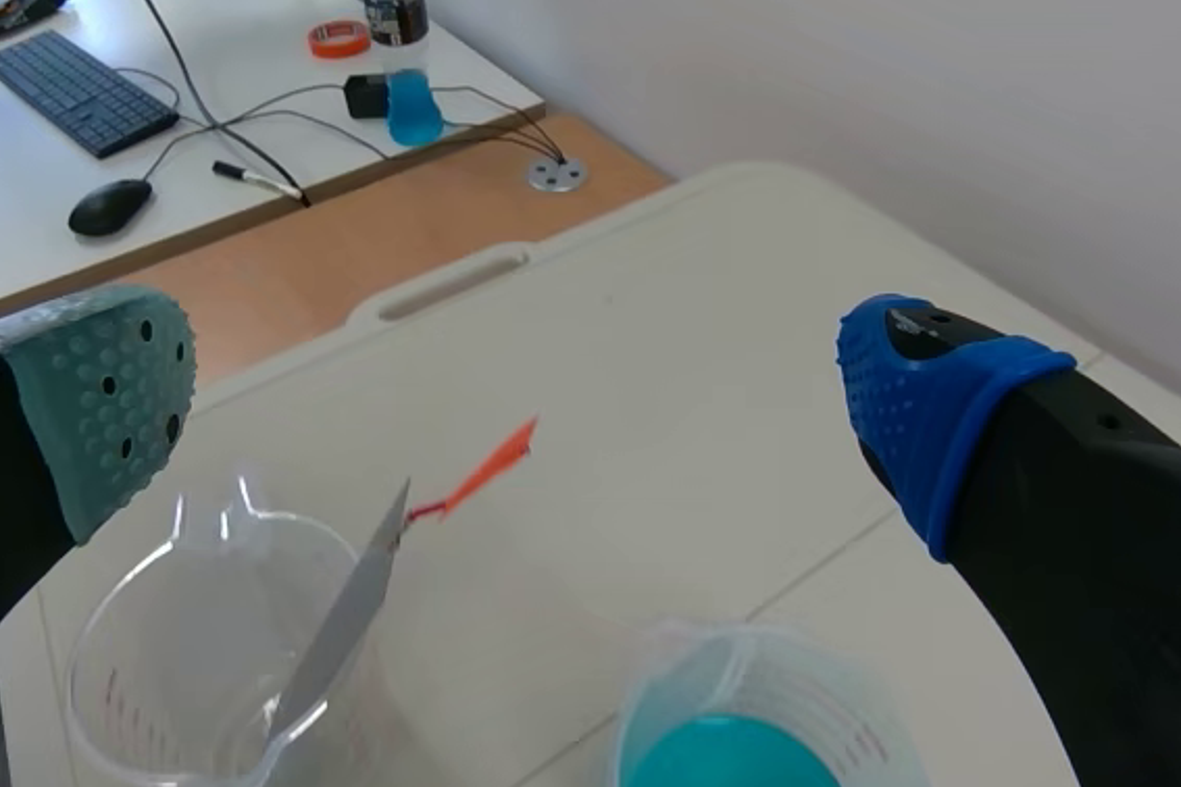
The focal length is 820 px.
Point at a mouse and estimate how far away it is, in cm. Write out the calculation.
Position in the image: (109, 209)
Endpoints: (73, 233), (147, 183)
Size in pixels = √((147 - 73)² + (233 - 183)²) = 89 px
Real size ≈ 9.6 cm
Depth = focal length · real size / size in pixels = 820 · 9.6 / 89 = 88.4 cm
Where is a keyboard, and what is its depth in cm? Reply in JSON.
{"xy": [90, 100], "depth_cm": 108.5}
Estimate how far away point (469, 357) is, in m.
0.467
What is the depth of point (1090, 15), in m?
0.520
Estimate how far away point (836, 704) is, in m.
0.256
